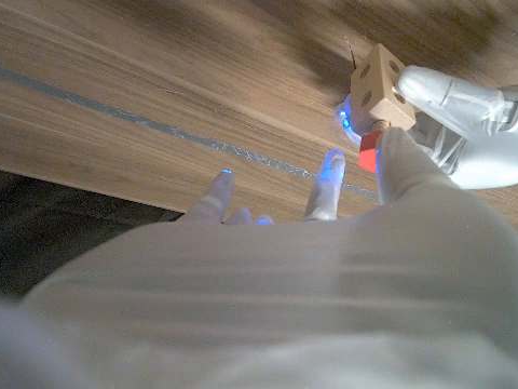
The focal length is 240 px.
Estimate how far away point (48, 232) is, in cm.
45.1
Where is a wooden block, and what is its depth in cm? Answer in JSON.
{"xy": [377, 103], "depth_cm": 16.2}
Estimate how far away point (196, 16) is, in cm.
23.2
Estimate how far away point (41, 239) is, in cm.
44.3
